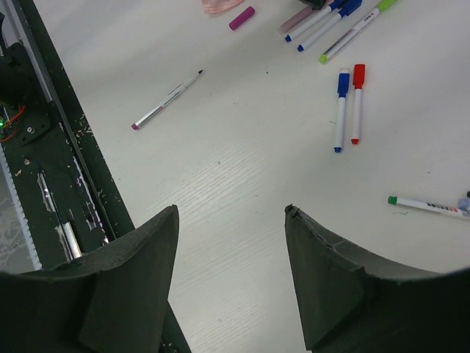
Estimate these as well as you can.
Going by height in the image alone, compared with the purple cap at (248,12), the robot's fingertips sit lower.
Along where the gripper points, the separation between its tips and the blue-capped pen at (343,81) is 246 mm.
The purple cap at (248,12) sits 375 mm from the gripper's fingertips.
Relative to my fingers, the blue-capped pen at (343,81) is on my right.
